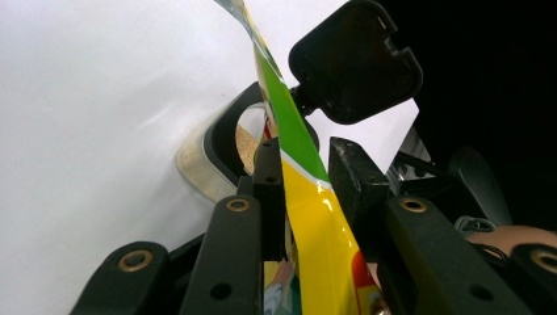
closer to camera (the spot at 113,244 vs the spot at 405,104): the spot at 113,244
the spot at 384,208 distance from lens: 3.1 inches
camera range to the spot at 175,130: 9.6 inches
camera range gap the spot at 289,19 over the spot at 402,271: 10.7 inches
